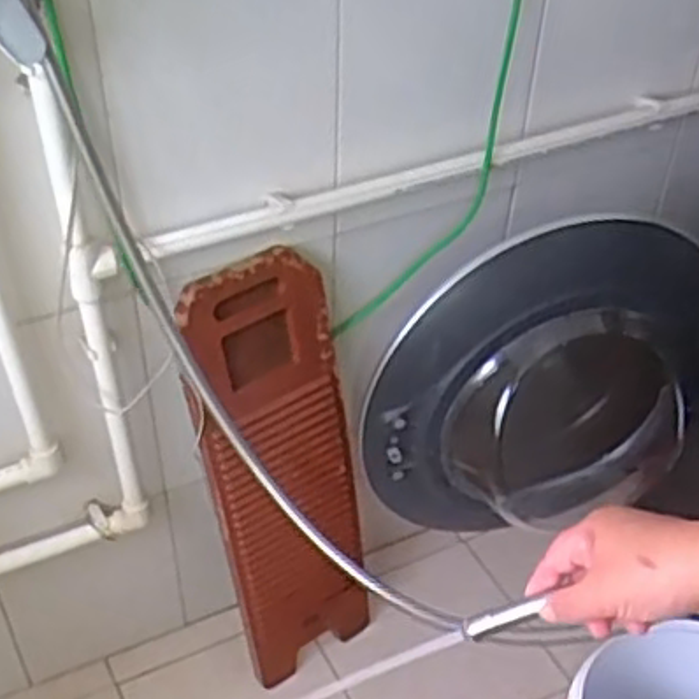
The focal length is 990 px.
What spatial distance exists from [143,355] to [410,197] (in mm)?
357

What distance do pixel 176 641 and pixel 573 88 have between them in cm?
94.9

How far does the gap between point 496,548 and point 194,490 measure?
51.8 cm

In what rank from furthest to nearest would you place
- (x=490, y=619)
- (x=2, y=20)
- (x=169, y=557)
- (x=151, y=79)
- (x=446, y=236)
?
(x=169, y=557) > (x=446, y=236) > (x=151, y=79) > (x=2, y=20) > (x=490, y=619)

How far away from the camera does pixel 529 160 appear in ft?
4.096

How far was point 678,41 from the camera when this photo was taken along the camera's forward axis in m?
1.323

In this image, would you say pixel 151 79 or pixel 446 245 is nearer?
pixel 151 79

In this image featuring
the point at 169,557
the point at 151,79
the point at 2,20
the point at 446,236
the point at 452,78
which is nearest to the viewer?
the point at 2,20

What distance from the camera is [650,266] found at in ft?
3.664

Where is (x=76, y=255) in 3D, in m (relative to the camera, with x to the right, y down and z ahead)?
(-0.279, -0.095, 1.008)

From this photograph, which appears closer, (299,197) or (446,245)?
(299,197)

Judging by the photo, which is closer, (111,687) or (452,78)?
(452,78)

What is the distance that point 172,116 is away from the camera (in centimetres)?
105.1

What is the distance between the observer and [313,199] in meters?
1.127

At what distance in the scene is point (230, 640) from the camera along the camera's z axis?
1.439 meters

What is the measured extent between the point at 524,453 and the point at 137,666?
65.4 cm

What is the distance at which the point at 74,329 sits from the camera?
1.077 metres

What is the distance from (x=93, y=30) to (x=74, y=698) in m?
0.926

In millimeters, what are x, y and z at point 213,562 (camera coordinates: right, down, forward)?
(-204, 320, 1447)

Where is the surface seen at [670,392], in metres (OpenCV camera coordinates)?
(0.379, 0.054, 1.211)

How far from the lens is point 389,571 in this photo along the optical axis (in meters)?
1.591

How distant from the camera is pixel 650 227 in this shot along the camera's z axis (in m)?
1.108

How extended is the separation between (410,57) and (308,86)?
114 mm
